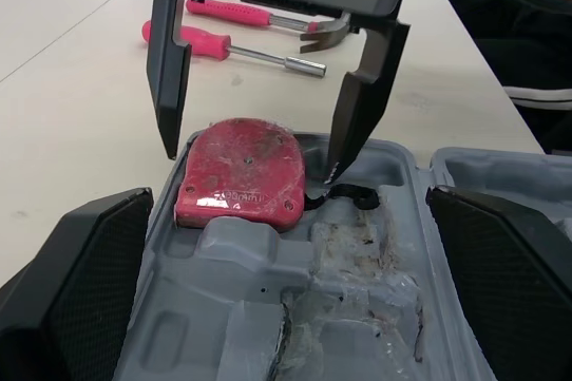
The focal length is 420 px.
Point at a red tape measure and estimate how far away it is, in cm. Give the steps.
Pixel: (239, 176)
Endpoints: (186, 170), (304, 177)
Span in pixels = √((304 - 186)² + (177 - 170)²) = 118 px
Actual span ≈ 5.7 cm
Distance from the camera = focal length · actual span / span in pixels = 420 · 5.7 / 118 = 20.3 cm
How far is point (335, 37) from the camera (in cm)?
37.1
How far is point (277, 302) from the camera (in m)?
0.159
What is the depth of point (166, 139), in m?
0.194
